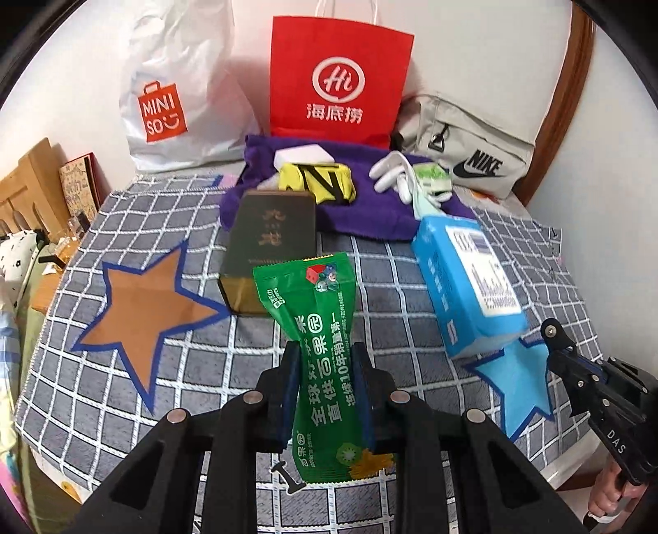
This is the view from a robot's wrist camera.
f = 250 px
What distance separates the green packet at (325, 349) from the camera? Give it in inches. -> 4.6 in
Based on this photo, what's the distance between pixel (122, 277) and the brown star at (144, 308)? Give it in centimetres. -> 6.4 cm
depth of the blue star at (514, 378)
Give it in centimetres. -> 21.4 cm
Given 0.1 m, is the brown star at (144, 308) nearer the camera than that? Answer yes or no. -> no
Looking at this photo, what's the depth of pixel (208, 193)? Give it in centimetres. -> 32.9 cm
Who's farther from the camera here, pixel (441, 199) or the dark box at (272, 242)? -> pixel (441, 199)
